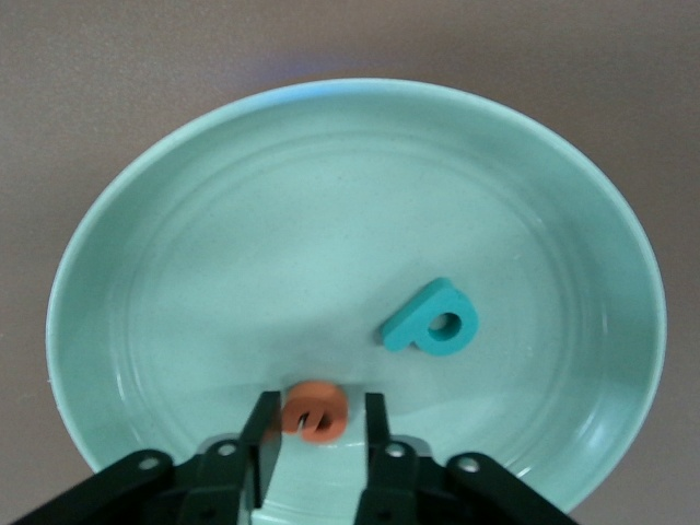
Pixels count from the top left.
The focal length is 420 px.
[INFO] depth at the spot at pixel (632, 90) (millimetres): 128
[INFO] nearest pick (the spot at pixel (37, 266), the spot at pixel (162, 172)): spot at pixel (162, 172)
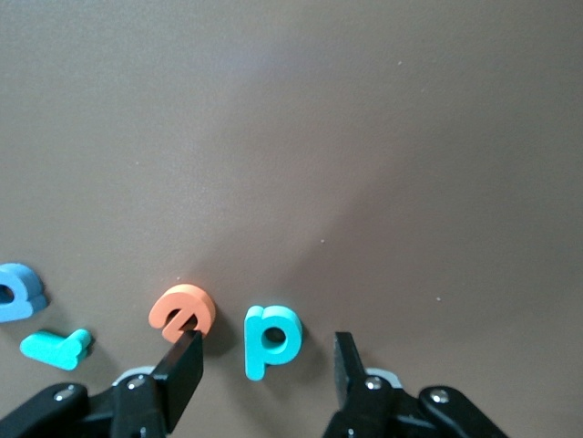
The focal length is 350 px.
[INFO] depth at the spot at pixel (360, 294) (millimetres): 154
[INFO] nearest pick (the spot at pixel (534, 384), the spot at pixel (233, 70)): spot at pixel (233, 70)
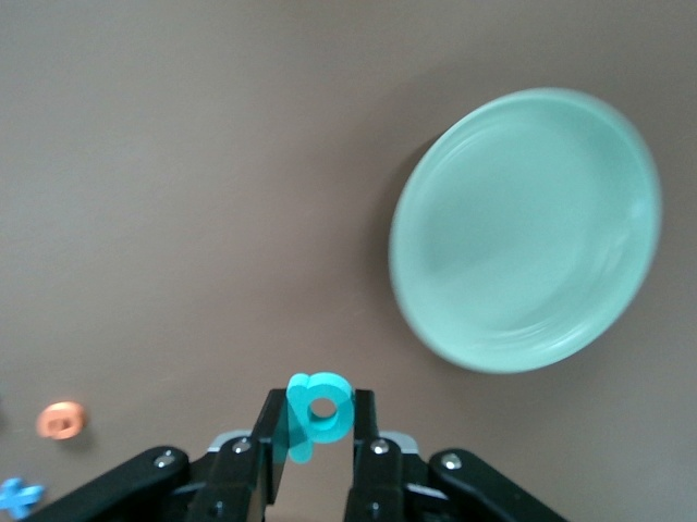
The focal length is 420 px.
[INFO] depth at the spot at pixel (494, 274) (millimetres): 318
[INFO] nearest pick (the spot at pixel (208, 264), the spot at pixel (657, 309)): spot at pixel (208, 264)
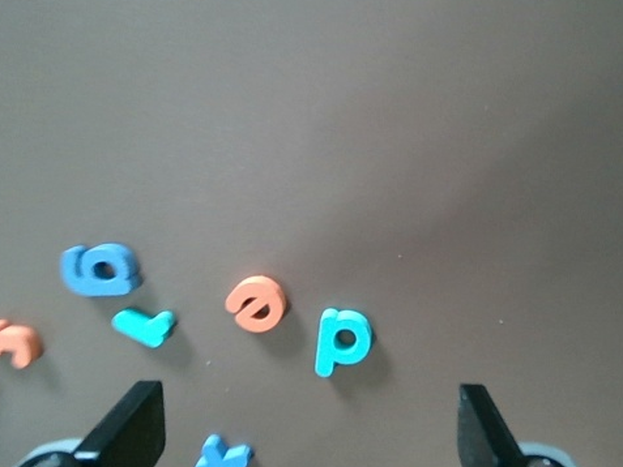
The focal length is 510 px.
[INFO] depth at the spot at pixel (99, 226) (millimetres): 249
